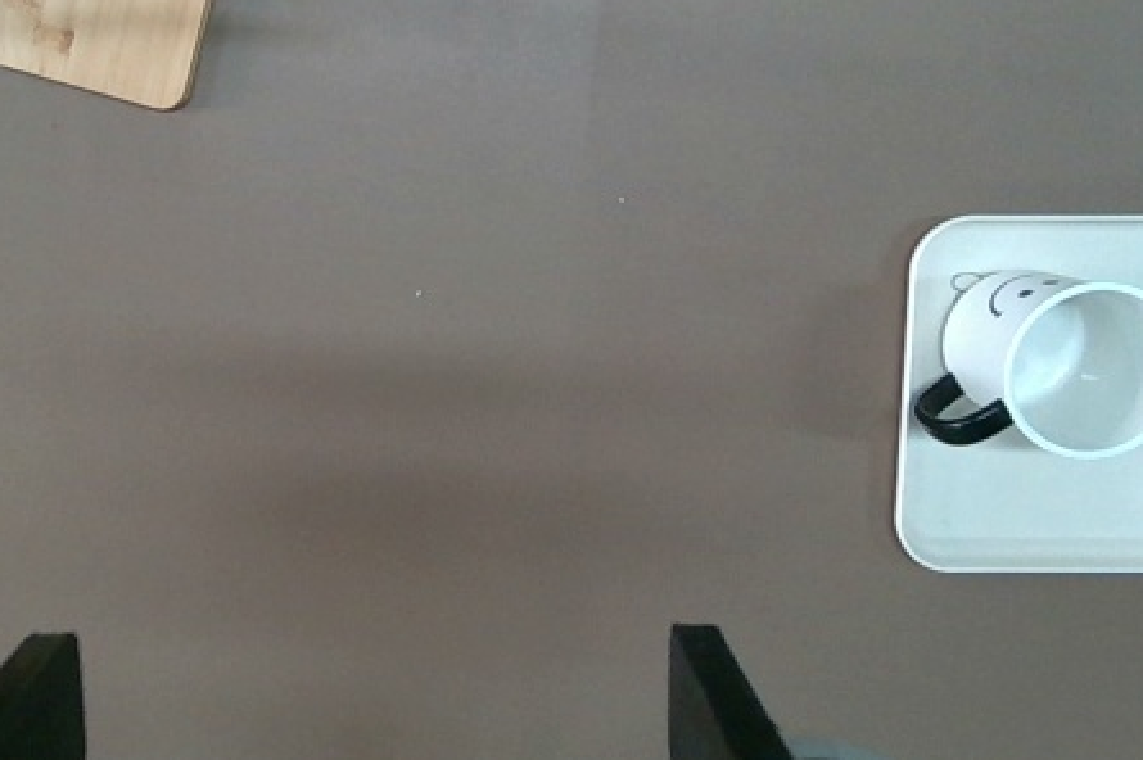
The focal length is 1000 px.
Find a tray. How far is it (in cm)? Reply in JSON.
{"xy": [997, 507], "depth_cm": 60.8}
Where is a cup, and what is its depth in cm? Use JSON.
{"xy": [1067, 360], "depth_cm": 58.6}
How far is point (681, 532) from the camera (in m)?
0.616
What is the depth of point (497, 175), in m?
0.589
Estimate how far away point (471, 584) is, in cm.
62.3
